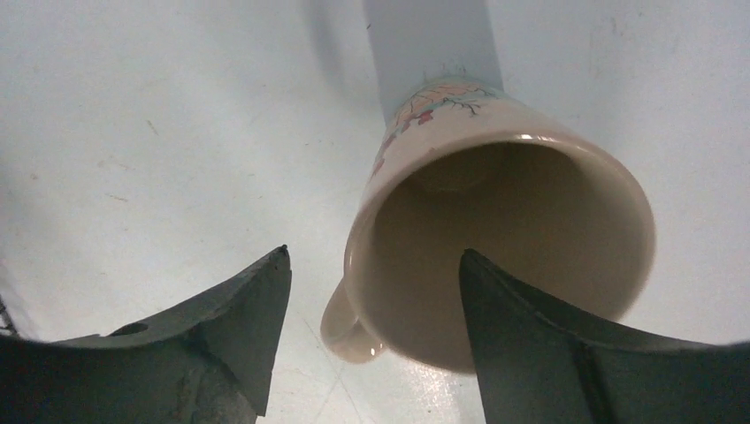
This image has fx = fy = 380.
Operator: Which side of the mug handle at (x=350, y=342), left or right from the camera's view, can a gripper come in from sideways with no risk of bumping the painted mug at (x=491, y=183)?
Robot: left
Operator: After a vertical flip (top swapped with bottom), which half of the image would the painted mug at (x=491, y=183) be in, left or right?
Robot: right
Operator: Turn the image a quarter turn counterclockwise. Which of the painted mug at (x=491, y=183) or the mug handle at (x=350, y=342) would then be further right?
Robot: the mug handle
